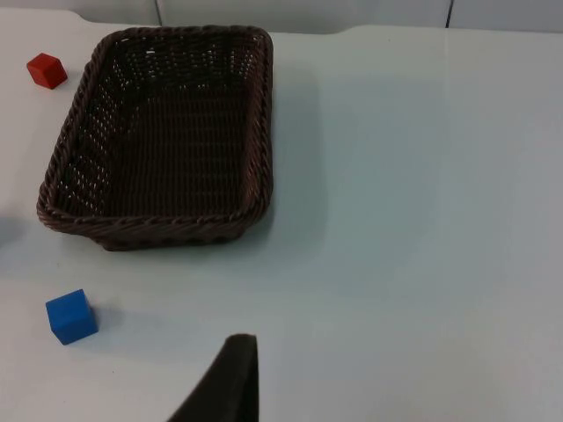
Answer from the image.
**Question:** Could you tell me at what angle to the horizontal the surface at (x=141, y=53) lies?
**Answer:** Approx. 82°.

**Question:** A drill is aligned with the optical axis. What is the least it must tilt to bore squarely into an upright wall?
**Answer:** Approx. 48°.

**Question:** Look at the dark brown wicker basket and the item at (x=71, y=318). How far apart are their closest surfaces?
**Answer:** Approx. 1.5 inches.

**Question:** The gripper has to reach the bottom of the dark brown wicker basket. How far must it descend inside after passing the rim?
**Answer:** Approx. 2.5 inches.

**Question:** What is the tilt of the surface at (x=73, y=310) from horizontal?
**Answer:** Approx. 5°.

